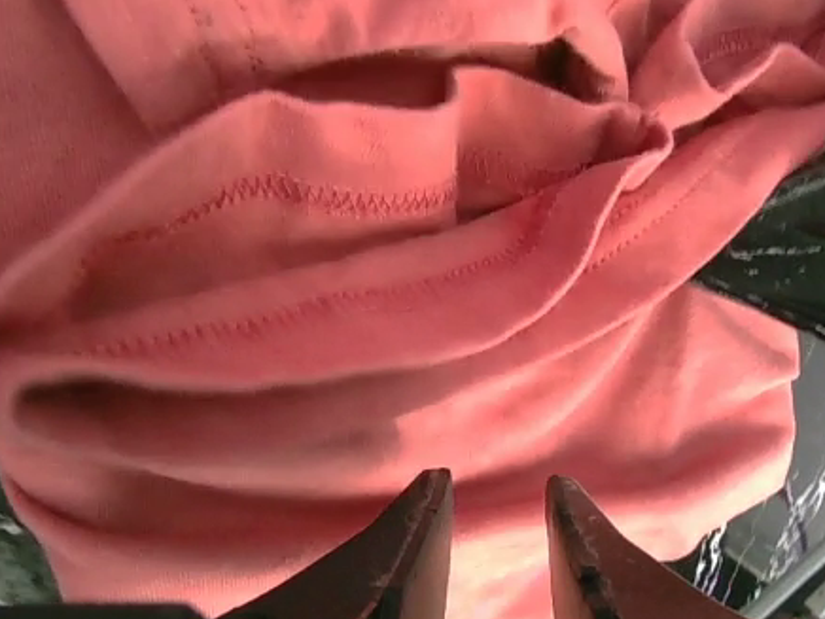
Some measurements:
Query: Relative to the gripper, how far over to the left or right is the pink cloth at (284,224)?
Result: left by 3.5 cm
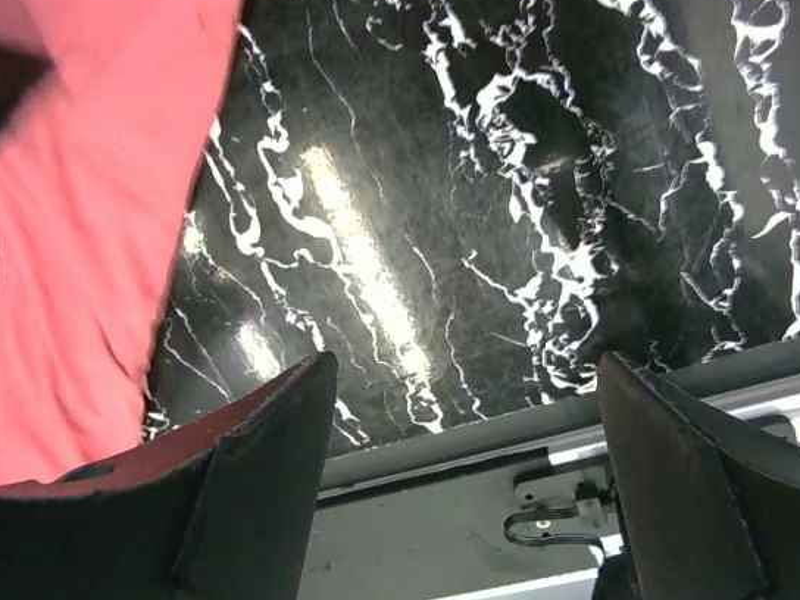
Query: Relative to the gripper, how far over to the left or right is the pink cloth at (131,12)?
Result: left by 18.2 cm
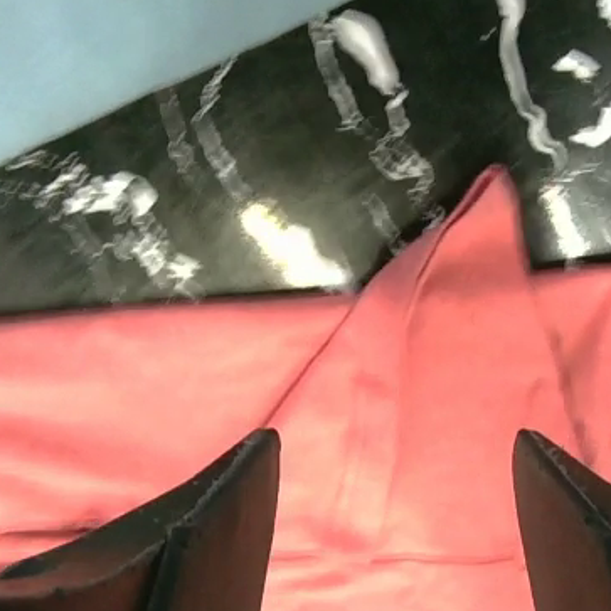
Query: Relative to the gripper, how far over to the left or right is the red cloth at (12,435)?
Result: left by 17.1 cm
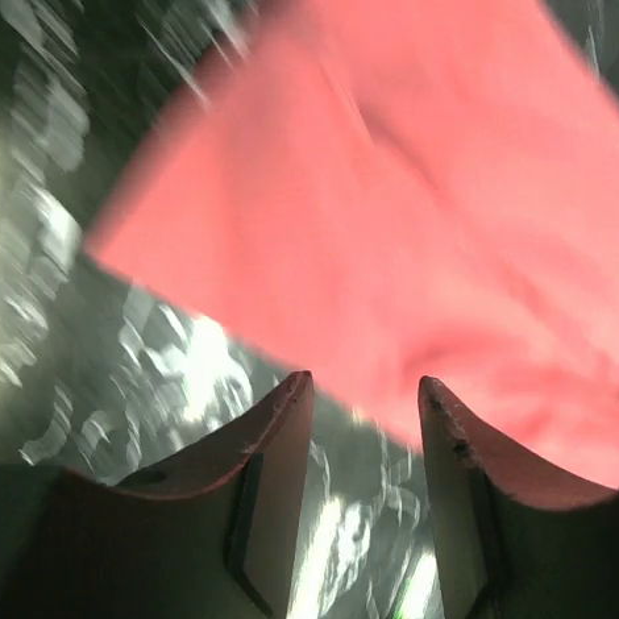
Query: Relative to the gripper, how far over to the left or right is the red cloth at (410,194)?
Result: right by 2.0 cm
